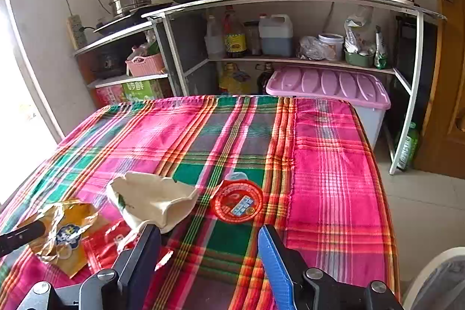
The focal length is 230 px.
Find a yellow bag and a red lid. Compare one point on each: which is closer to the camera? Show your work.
Yellow bag: at (68, 232), depth: about 22.5 cm
Red lid: at (239, 200), depth: about 20.2 cm
Compare the depths: 20.2 < 22.5
Closer to the camera: red lid
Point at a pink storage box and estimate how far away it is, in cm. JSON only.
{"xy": [328, 87], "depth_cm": 81.0}
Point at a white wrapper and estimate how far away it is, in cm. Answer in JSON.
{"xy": [154, 200], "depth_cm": 22.9}
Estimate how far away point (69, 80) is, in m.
1.150
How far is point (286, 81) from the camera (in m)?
0.903
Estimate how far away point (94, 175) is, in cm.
32.6
